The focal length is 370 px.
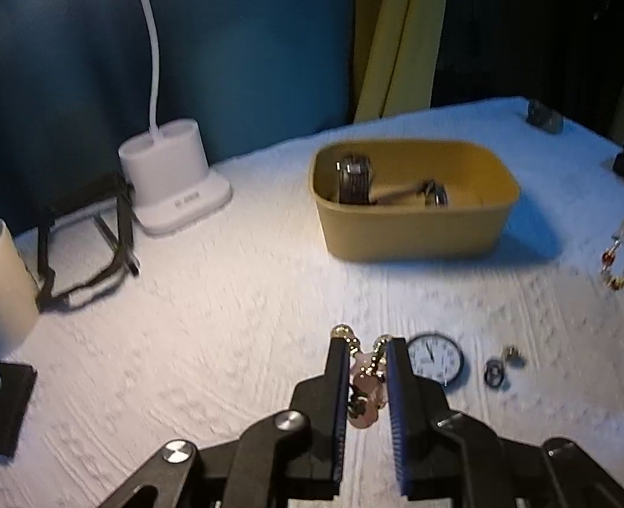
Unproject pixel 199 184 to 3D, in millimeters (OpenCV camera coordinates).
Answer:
(-125, -75, 384)

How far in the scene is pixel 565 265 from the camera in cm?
26.1

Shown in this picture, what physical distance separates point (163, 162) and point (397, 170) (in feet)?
0.776

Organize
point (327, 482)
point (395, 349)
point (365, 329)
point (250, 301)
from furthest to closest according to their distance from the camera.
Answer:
point (250, 301), point (365, 329), point (395, 349), point (327, 482)

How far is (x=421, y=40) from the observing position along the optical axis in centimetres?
42.2

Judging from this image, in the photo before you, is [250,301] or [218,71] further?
[218,71]

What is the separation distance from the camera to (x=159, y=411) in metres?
0.201

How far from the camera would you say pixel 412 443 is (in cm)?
6.9

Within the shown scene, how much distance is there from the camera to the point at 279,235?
1.063 ft

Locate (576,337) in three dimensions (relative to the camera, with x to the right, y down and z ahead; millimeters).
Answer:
(188, 62, 207)

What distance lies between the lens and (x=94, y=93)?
0.328m

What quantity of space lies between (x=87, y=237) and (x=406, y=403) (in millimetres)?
383

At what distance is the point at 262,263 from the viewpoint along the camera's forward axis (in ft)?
0.979

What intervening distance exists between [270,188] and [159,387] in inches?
9.48

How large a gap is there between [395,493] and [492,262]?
0.197 metres

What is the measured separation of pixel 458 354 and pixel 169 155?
1.044ft

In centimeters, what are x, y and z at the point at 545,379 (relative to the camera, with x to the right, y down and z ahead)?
(14.7, 8.2, 19.0)

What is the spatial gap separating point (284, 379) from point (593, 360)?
21.3 centimetres

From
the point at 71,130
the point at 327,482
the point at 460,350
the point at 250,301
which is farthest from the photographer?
the point at 71,130

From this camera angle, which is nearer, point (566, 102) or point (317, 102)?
point (317, 102)

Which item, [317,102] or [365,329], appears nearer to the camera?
[365,329]

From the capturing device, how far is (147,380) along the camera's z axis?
21.9 cm

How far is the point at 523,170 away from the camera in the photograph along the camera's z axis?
0.382 m
